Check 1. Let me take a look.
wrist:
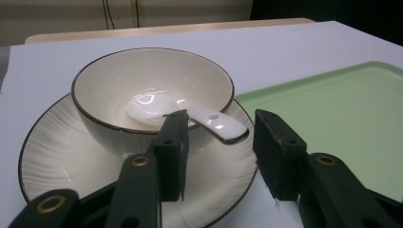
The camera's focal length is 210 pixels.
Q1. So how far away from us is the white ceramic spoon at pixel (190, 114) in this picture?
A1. The depth is 4.0 inches.

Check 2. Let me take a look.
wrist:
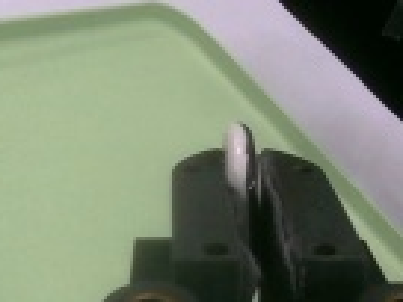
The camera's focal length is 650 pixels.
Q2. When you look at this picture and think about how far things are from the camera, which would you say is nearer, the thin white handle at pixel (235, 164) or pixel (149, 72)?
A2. The thin white handle at pixel (235, 164), I think.

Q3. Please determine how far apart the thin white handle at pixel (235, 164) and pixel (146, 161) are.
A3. 7.6 inches

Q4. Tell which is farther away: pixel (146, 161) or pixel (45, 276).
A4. Looks like pixel (146, 161).

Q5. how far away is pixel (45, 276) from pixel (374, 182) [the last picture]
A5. They're about 11.7 inches apart.

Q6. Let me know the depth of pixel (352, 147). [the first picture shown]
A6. I'd estimate 8.8 inches.

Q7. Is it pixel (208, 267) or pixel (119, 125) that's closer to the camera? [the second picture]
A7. Pixel (208, 267), by the look of it.

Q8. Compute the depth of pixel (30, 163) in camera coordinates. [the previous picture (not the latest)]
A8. Its depth is about 5.4 inches.

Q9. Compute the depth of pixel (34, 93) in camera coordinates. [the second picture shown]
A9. The camera is 10.9 inches from pixel (34, 93).

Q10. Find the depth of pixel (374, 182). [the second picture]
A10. Around 17.9 inches.

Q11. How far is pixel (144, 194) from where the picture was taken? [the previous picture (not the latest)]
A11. 2.1 inches from the camera.

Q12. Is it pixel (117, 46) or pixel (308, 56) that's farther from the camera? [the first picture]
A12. I think pixel (308, 56).

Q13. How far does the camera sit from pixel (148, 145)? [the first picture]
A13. Estimated at 4.7 inches.

